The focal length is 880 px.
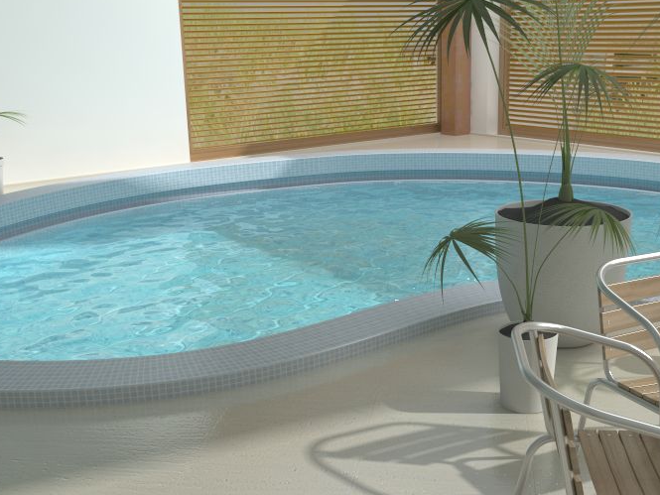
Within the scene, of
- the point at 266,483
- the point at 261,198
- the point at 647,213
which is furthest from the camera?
the point at 261,198

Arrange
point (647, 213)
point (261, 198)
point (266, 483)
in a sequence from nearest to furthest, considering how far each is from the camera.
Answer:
point (266, 483)
point (647, 213)
point (261, 198)

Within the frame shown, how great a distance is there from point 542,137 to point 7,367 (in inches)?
362

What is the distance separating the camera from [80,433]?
11.6ft

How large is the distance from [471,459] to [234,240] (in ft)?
16.0

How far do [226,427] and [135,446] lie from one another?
1.20 ft

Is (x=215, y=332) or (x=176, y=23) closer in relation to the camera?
(x=215, y=332)

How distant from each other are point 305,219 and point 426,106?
31.6 ft

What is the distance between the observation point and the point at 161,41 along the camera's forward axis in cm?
1005

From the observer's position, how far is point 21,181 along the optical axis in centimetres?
942

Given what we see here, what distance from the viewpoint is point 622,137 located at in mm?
10905

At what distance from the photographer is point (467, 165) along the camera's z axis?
34.0 feet

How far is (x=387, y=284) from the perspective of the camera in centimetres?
634

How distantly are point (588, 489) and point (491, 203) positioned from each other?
6.28 metres

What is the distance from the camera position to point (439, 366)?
410cm

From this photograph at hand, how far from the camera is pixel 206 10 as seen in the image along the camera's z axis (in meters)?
17.6

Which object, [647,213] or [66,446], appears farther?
[647,213]

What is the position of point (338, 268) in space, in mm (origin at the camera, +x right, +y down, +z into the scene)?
(71, 162, 6803)

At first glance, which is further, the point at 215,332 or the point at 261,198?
the point at 261,198

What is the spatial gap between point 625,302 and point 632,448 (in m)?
0.53

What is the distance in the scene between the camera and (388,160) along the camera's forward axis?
1047 centimetres

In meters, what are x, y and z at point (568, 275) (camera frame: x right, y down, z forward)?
(1.11, 0.13, 4.04)

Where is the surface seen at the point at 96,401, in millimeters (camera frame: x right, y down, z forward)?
(-999, 661, 3802)
